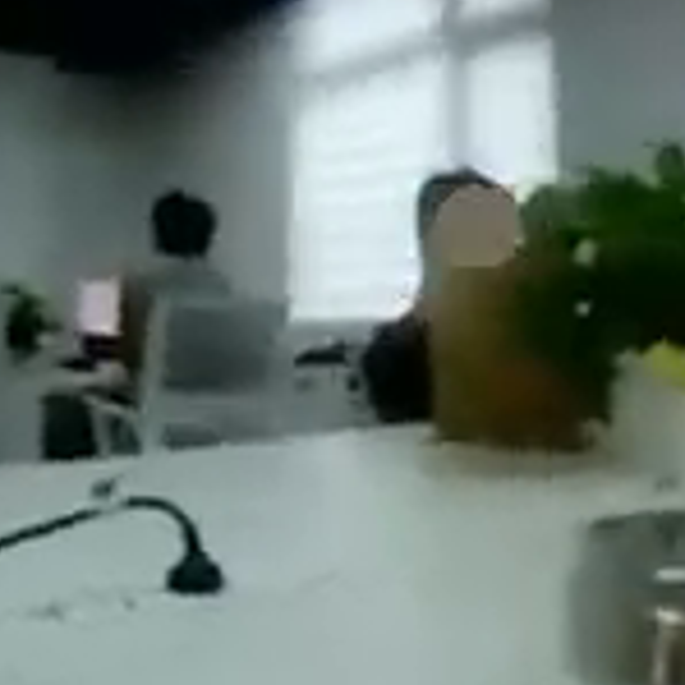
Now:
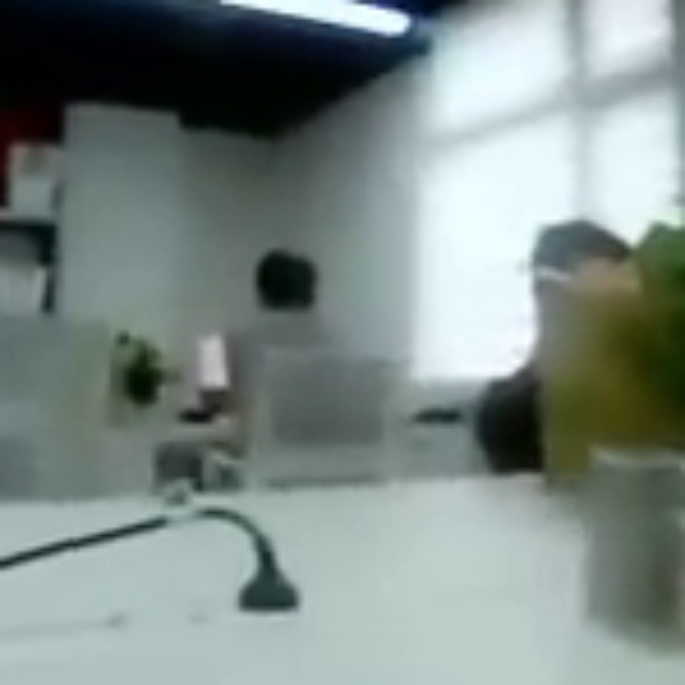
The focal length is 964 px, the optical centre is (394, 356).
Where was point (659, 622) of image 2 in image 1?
[643, 680]
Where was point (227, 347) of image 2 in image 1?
[119, 298]
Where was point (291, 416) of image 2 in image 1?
[181, 365]
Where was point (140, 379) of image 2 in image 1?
[21, 328]
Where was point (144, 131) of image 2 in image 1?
[18, 75]
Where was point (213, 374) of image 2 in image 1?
[98, 323]
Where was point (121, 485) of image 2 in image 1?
[19, 446]
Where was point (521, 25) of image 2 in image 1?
out of view
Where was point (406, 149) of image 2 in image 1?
[279, 90]
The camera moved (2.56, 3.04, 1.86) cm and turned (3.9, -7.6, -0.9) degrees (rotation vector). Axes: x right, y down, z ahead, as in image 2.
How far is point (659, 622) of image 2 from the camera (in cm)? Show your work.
In image 1: (643, 680)
Lens distortion: too large to triangulate
Depth by eye ≈ 12.8 cm
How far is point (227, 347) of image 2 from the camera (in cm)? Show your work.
In image 1: (119, 298)
Lens distortion: too large to triangulate
Depth by eye ≈ 330.6 cm
